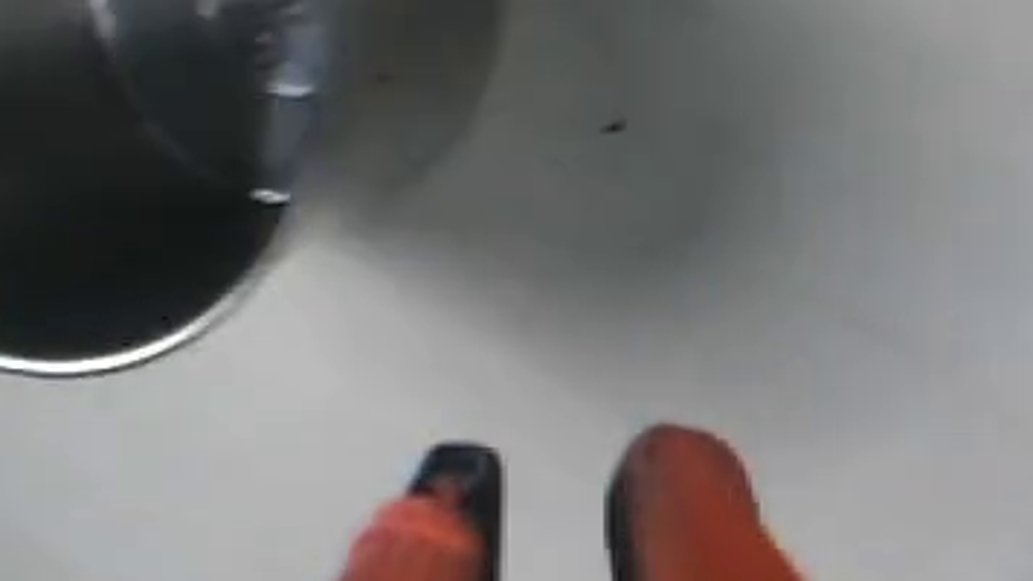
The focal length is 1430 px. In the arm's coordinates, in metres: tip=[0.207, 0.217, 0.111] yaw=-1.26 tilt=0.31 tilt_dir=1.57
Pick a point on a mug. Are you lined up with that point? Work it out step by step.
Mug: pixel (30, 33)
Going straight down, the gripper lands at: (783, 177)
Gap right in the picture ≈ -0.118 m
Gap up in the picture ≈ 0.020 m
Picture right, in the arm's axes = (cos(yaw), sin(yaw)) = (cos(-1.26), sin(-1.26)) = (0.306, -0.952)
Picture up, in the arm's axes = (-sin(yaw), cos(yaw)) = (0.952, 0.306)
Move = gap right · picture right + gap up · picture up = -0.118 · (0.306, -0.952) + 0.020 · (0.952, 0.306) = (-0.017, 0.118) m
Goal = tip + move = (0.207, 0.217) + (-0.017, 0.118) = (0.190, 0.335) m
Length of the move = √((-0.017)² + 0.118²) = 0.119 m
Lined up (within 0.02 m)? 0.119 ≥ 0.02, so no
